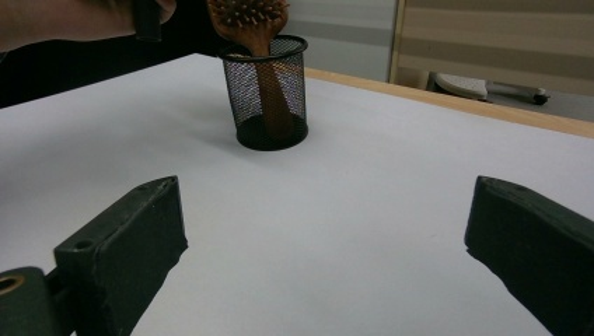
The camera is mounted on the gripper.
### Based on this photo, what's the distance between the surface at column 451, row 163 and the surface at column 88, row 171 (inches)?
14.3

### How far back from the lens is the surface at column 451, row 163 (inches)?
11.6

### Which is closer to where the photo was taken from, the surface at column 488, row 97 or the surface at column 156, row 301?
surface at column 156, row 301

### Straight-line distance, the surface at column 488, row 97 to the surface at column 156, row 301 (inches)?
79.9

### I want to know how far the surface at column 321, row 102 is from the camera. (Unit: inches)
16.7

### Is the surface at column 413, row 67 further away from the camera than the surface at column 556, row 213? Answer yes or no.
Yes.

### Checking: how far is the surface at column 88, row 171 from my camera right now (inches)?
12.2

